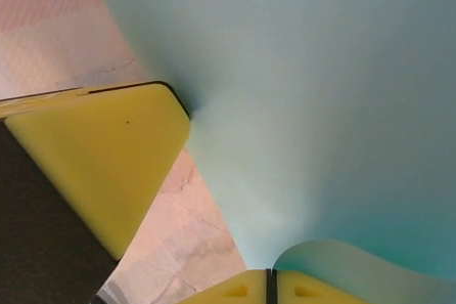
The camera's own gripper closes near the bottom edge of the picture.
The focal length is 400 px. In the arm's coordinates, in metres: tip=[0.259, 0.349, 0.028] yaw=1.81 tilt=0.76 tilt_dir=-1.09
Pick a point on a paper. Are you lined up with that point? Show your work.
Paper: pixel (332, 78)
Going straight down, the gripper lands at: (310, 254)
Offset right in the picture ≈ 0.000 m
Offset up in the picture ≈ 0.048 m
Picture right, in the arm's axes = (cos(yaw), sin(yaw)) = (cos(1.81), sin(1.81)) = (-0.237, 0.972)
Picture up, in the arm's axes = (-sin(yaw), cos(yaw)) = (-0.972, -0.237)
Move = offset right × picture right + offset up × picture up = 0.000 × (-0.237, 0.972) + 0.048 × (-0.972, -0.237) = (-0.047, -0.011) m
Target = tip + move = (0.259, 0.349) + (-0.047, -0.011) = (0.212, 0.338) m
Length of the move = √((-0.047)² + (-0.011)²) = 0.048 m
Lined up (within 0.02 m)? 0.048 ≥ 0.02, so no
